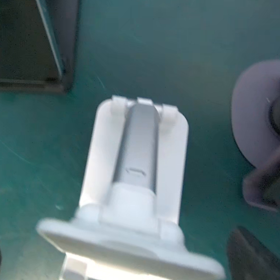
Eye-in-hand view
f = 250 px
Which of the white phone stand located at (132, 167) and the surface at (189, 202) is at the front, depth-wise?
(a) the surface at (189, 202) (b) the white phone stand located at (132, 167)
(b)
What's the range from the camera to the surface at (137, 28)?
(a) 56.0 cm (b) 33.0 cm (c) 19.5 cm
(c)
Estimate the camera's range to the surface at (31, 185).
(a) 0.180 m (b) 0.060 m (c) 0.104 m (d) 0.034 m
(a)
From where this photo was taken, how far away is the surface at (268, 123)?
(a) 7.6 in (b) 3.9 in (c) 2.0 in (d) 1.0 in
(a)
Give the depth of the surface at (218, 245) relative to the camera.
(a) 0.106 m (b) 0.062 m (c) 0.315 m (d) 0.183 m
(d)
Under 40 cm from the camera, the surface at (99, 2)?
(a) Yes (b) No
(a)
